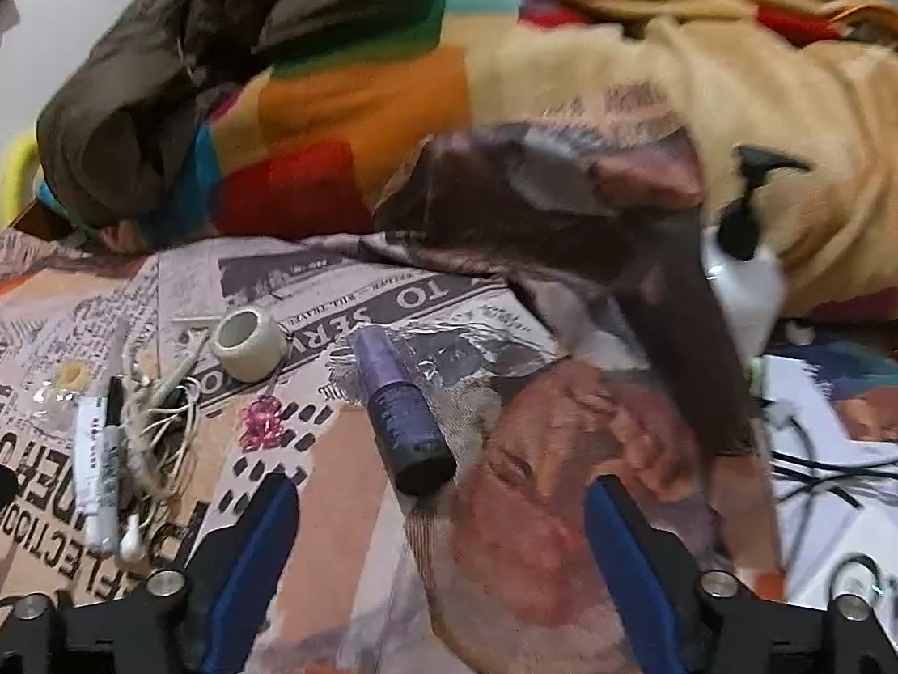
Q1. Would the pink trinket survive a crop that discards the right half of the image?
A1. yes

Q2. If the aim is to nudge the white pump bottle @ (x=747, y=276) so it ends up nearer the pink trinket, should the gripper contact the white pump bottle @ (x=747, y=276) on its left or right side from the camera's perspective?
A2. right

Q3. In the camera image, which way should you not move to go from the white pump bottle @ (x=747, y=276) toward the purple bottle @ (x=407, y=415), left or right?
A3. right

Q4. Viewed from the camera, which direction does the purple bottle @ (x=407, y=415) move if it trades places with the tape roll: left or right?
A4. left

